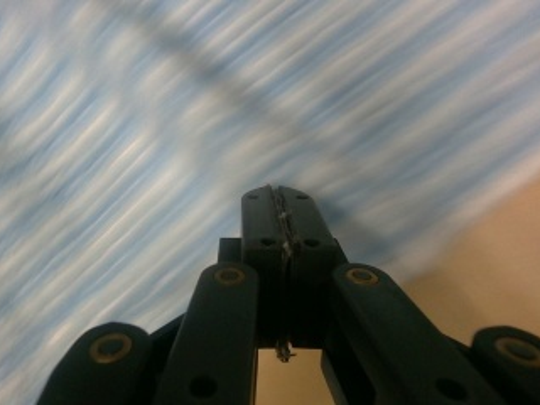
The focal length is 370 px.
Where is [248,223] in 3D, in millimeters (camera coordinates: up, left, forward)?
(-5, 5, 89)

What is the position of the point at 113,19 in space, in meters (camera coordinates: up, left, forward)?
(0.075, 0.064, 0.145)

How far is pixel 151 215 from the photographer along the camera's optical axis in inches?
5.65

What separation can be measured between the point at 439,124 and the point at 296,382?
110mm

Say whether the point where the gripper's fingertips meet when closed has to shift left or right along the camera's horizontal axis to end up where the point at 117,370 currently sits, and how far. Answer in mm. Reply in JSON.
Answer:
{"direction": "left", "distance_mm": 21}

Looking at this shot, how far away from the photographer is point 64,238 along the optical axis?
0.475 feet

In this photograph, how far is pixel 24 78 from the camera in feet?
0.479

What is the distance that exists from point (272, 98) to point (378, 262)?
0.074m

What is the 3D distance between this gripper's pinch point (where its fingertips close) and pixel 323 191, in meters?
0.038

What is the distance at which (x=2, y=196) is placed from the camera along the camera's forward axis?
14.6 centimetres

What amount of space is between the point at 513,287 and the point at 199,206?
0.388 ft

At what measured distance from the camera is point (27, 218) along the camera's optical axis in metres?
0.145

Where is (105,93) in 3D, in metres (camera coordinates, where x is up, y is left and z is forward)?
(0.045, 0.068, 0.145)

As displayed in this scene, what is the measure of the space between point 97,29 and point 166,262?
100mm

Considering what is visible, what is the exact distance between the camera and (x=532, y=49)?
139 mm

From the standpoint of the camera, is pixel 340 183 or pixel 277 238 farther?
pixel 340 183

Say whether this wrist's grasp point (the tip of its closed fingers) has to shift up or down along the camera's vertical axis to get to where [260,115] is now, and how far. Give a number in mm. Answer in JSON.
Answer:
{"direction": "up", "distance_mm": 42}

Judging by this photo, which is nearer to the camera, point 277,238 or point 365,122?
point 277,238

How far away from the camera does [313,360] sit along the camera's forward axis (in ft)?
0.457

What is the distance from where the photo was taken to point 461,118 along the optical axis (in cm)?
14.0

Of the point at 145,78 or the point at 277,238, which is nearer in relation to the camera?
the point at 277,238

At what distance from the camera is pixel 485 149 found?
0.458 ft

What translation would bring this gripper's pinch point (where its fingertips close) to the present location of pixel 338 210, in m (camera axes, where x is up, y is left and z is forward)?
(0.006, -0.027, 0.028)

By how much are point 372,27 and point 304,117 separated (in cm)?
4.2

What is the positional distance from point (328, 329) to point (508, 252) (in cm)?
9.4
